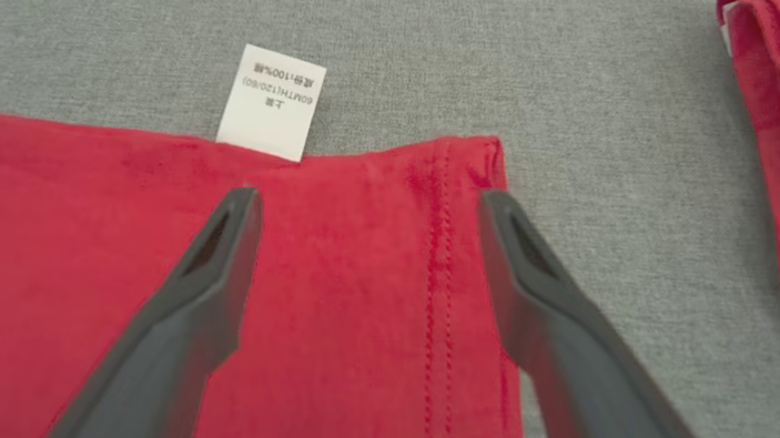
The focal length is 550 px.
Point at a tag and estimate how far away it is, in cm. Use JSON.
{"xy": [273, 100], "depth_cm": 16.5}
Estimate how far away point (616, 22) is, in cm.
21.1
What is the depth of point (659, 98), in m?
0.186
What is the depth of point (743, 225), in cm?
15.6
